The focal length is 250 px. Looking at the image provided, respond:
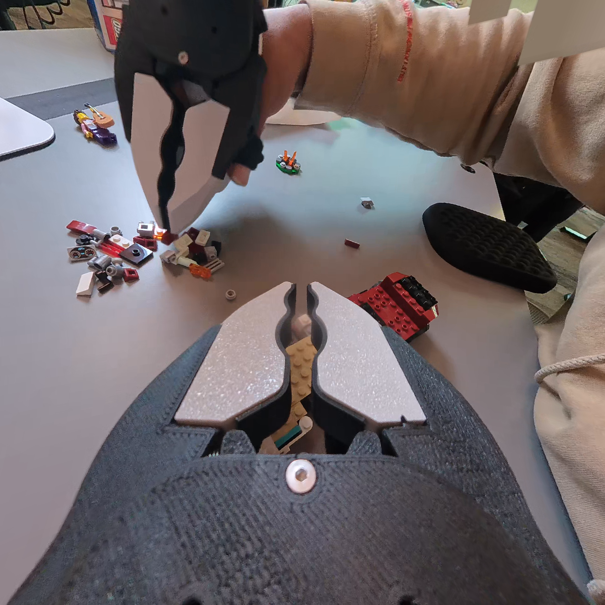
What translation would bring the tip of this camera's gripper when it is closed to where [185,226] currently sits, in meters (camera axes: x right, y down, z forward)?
(-0.087, -0.048, 0.045)

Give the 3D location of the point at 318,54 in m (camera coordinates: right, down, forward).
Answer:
(0.012, -0.194, 0.198)

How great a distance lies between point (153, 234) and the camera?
210 millimetres

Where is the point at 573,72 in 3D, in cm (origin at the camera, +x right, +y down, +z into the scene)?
(22.9, -19.5, 21.5)

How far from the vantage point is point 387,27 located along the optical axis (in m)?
0.200

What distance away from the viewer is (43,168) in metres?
0.221

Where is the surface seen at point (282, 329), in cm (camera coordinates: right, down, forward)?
(-0.8, 1.0, 9.7)

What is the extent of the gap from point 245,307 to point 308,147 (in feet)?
1.214

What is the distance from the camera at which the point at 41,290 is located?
0.536ft

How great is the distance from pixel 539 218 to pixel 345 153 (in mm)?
861

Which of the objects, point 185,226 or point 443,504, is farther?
point 185,226

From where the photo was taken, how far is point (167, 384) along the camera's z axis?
7.2 cm

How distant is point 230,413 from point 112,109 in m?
0.405

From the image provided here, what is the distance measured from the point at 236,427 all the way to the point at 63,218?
23.7 centimetres

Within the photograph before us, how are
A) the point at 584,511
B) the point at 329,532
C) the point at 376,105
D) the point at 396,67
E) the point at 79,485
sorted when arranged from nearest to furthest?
1. the point at 329,532
2. the point at 79,485
3. the point at 584,511
4. the point at 396,67
5. the point at 376,105

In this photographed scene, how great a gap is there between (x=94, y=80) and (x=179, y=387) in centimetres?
46.4

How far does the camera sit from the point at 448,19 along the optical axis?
20.8 cm

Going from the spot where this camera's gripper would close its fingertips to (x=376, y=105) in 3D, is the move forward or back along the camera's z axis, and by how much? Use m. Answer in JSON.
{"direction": "forward", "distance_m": 0.090}

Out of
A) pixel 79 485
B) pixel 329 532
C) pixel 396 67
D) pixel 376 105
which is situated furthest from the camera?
pixel 376 105

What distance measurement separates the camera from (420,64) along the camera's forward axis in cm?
21.4

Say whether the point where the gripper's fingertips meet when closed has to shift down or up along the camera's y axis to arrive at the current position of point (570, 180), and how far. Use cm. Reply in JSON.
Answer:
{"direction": "up", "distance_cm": 10.7}

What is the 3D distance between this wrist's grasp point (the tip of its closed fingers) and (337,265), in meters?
0.119

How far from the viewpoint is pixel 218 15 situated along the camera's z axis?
5.50 inches

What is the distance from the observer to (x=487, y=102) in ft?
0.778

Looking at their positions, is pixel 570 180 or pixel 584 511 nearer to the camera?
pixel 584 511

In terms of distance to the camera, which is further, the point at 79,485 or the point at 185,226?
the point at 185,226

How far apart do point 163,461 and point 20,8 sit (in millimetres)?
2837
